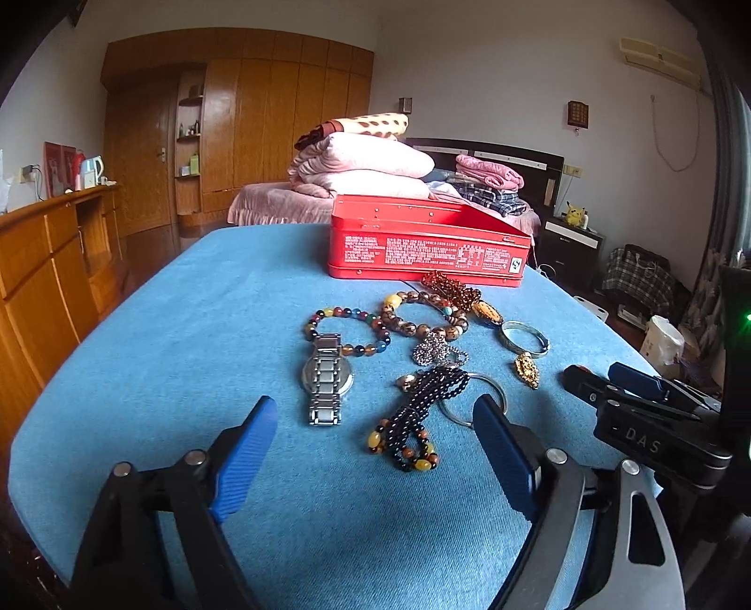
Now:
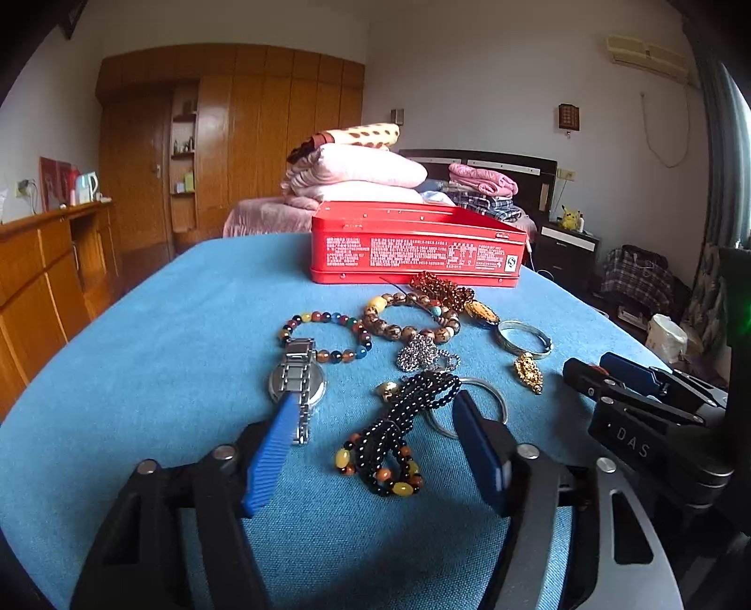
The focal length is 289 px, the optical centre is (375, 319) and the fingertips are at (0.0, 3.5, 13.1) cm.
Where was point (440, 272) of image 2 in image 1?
[449, 272]
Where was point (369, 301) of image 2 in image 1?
[386, 299]
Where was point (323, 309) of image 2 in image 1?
[343, 304]
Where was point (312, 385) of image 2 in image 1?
[342, 376]
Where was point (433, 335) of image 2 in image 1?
[444, 333]
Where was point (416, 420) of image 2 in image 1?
[431, 408]
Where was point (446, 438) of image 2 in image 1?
[456, 424]
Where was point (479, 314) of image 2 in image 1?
[485, 314]
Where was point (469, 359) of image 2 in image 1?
[476, 355]
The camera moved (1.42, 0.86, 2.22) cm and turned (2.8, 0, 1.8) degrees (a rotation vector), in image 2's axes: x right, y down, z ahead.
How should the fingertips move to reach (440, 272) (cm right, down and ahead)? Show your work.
Same point in image 1: (449, 272)
Lens distortion: too large to triangulate
Depth: about 30.4 cm
Right of the camera: about 7.0 cm
Down from the camera: about -5.1 cm
From the fingertips = (right, down, depth) - fingertips = (7.0, -5.1, 30.4) - (0.0, 3.5, 13.1) = (7.0, -8.6, 17.3) cm
Between the fingers? no
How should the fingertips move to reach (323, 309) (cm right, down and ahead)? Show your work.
Same point in image 1: (343, 304)
Lens distortion: small
With the camera's turn undone = (343, 304) rotated by (-2.8, 0, -1.8) degrees = (343, 319)
Disparity in x = 343 - 323 = 20 px
Pixels from centre = 343 - 375 = -32 px
Depth = (focal length * move right - pixels from centre * move ahead) / disparity = (289 * 1.42 - (-32) * 2.22) / 20 = (410.38 - (-71.04)) / 20 = 481.42 / 20 = 24.1 cm
Right of the camera = (x - centre x) * depth / focal length = (323 - 375) * 24.1 / 289 = -4.3 cm
Down from the camera = (y - centre y) * depth / focal length = (309 - 319) * 24.1 / 289 = -0.8 cm
From the fingertips = (right, down, depth) - fingertips = (-4.3, -0.8, 24.1) - (0.0, 3.5, 13.1) = (-4.3, -4.3, 11.0) cm
Between the fingers? no
